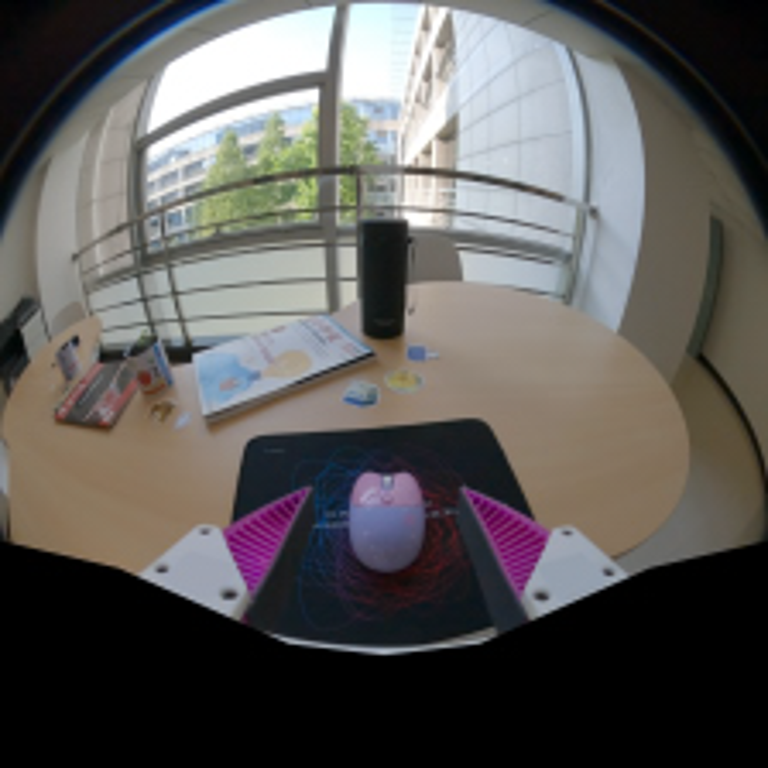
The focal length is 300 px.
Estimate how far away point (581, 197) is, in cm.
125.6
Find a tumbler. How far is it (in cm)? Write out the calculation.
Pixel: (385, 276)
Edges: (358, 279), (406, 279)
Apparent span = 406 - 358 = 48 px
Actual span ≈ 8.1 cm
Depth = focal length · actual span / apparent span = 300 · 8.1 / 48 = 50.6 cm
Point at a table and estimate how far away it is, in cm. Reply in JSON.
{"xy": [567, 396], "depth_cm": 41.9}
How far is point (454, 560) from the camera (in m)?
0.23
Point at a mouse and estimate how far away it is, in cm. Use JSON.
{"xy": [389, 522], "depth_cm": 22.0}
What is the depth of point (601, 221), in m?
1.18
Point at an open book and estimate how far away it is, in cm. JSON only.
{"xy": [276, 361], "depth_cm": 45.8}
